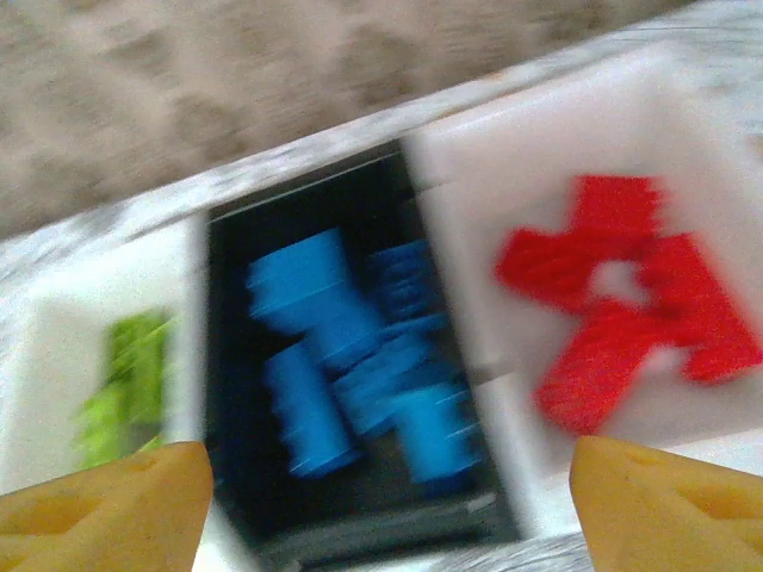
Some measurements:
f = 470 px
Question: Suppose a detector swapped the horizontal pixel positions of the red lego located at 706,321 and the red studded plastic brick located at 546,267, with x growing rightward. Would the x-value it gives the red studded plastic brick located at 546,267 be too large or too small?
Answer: too large

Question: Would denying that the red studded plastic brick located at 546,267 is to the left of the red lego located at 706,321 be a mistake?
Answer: yes

